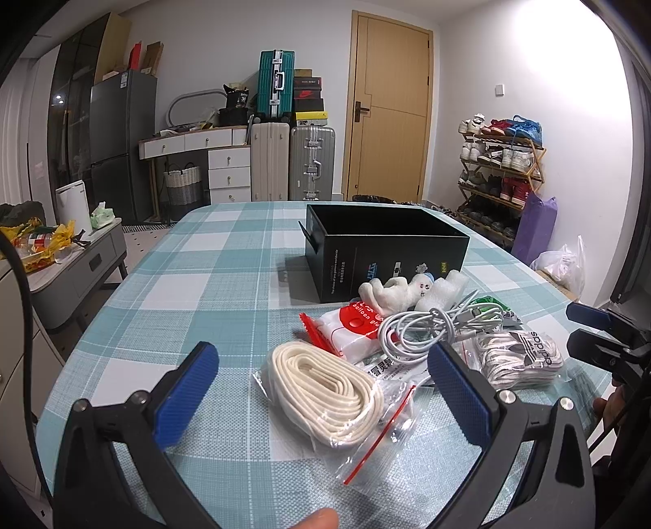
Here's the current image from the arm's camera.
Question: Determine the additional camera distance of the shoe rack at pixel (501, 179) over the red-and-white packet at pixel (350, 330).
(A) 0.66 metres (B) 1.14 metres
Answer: (B)

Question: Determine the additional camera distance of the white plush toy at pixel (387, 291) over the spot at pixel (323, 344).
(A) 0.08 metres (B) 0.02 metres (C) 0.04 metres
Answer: (C)

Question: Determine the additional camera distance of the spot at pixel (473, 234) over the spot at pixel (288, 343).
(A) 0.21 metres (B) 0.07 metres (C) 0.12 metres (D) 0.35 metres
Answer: (D)

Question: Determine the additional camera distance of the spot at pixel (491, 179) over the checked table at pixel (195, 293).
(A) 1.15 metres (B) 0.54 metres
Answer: (A)

